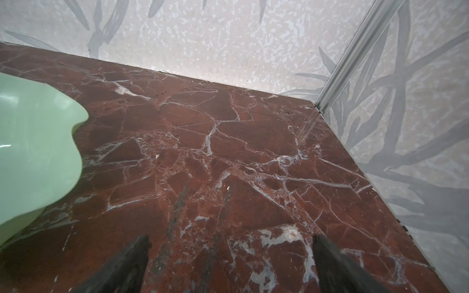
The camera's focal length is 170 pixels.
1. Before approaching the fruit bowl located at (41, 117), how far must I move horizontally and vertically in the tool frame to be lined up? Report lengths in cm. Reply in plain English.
The alignment correction needed for the fruit bowl located at (41, 117) in gripper coordinates is 18.6 centimetres to the left and 3.8 centimetres up.
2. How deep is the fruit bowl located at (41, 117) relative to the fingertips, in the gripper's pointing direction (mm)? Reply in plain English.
The remaining forward travel before the fingers are even with the fruit bowl located at (41, 117) is 101 millimetres.
